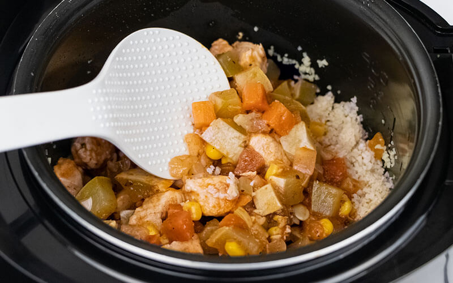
Q1. Please check if the browned meat piece at (91, 151)'s width goes beyond 0.041 meters.
Options: No | Yes
A1. No

Q2. Please tell me how long the cooked chicken chunk at (213, 193) is.
A2. 0.03 meters.

Q3. Before the grasp: does the diced tomato at (178, 224) fit within a 0.03 meters grip aperture?
Options: No | Yes
A3. Yes

